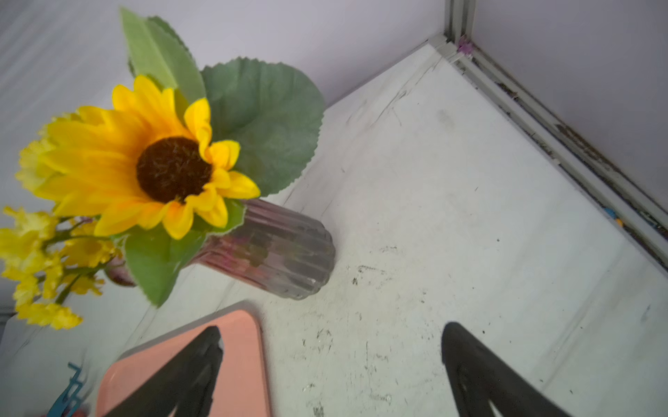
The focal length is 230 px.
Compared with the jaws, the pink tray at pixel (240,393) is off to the left.
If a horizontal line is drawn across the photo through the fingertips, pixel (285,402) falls below it.
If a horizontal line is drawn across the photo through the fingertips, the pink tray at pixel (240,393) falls below it.
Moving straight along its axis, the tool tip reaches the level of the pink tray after 10.2 cm.
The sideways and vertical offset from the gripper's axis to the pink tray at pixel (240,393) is 11.6 cm to the left and 24.7 cm down.
